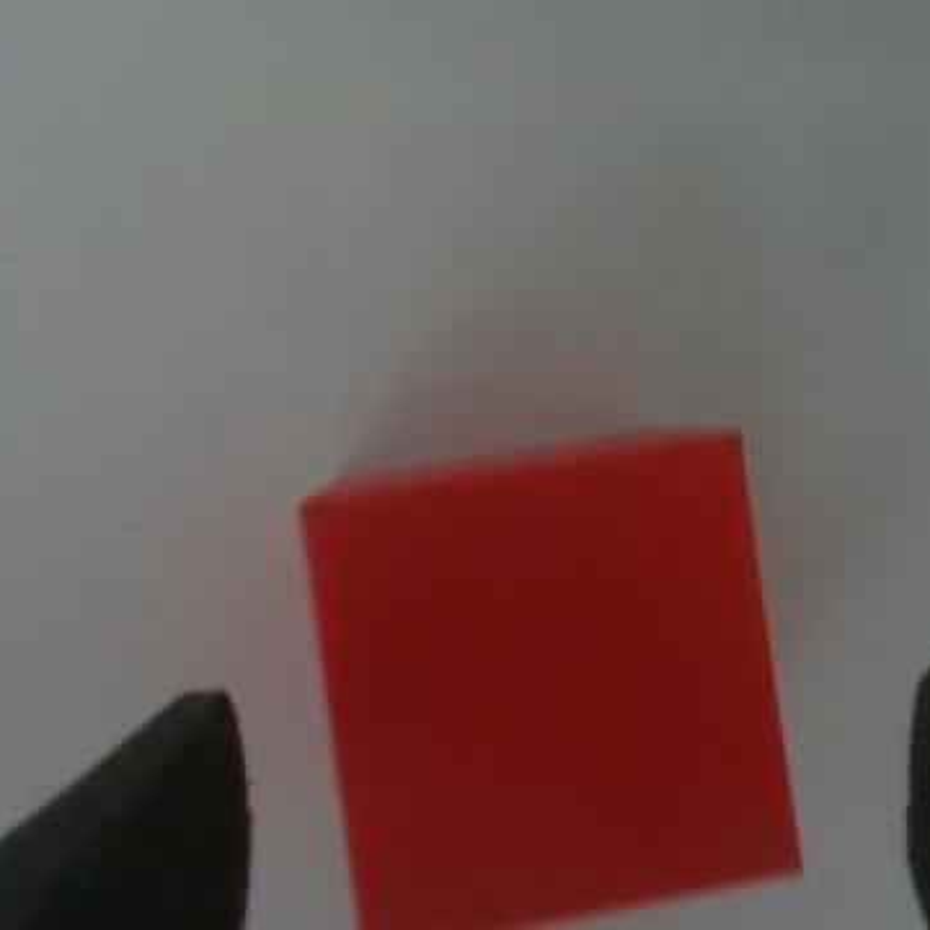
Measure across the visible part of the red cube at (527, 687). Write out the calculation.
True span ≈ 5.5 cm
Edges: (329, 716), (772, 653)
Span in the image = √((772 − 329)² + (716 − 653)²) = 447 px
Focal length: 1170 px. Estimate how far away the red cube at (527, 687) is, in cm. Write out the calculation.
Depth = focal length × true span / span in the image = 1170 × 5.5 / 447 = 14.4 cm
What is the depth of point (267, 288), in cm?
17.5
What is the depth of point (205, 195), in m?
0.174
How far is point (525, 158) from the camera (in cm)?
18.0
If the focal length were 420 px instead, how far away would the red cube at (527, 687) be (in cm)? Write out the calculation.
Depth = focal length × true span / span in the image = 420 × 5.5 / 447 = 5.2 cm
